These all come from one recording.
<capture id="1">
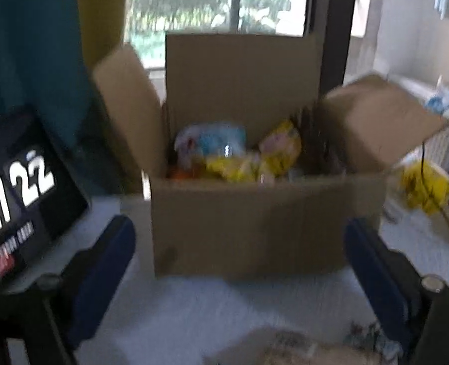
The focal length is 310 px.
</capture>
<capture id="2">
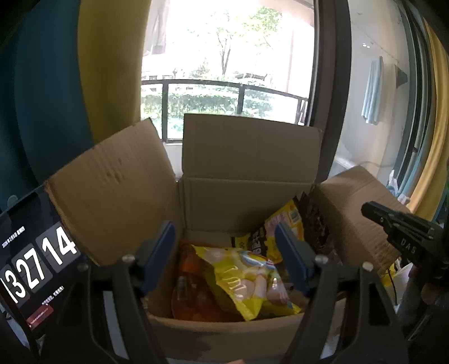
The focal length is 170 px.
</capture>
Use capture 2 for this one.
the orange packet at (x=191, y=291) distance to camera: 18.2 cm.
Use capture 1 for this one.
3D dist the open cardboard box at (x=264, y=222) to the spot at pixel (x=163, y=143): 19.4 cm.
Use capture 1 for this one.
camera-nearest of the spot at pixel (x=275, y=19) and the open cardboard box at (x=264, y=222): The open cardboard box at (x=264, y=222).
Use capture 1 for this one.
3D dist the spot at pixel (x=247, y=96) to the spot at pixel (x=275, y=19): 168.3 cm.
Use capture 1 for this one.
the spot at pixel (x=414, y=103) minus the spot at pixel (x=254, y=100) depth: -12.6 cm.
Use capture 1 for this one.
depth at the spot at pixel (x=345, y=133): 42.0 cm.
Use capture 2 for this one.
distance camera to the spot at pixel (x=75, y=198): 7.6 cm.
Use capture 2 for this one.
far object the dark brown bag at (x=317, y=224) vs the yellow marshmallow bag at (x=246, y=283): The dark brown bag.
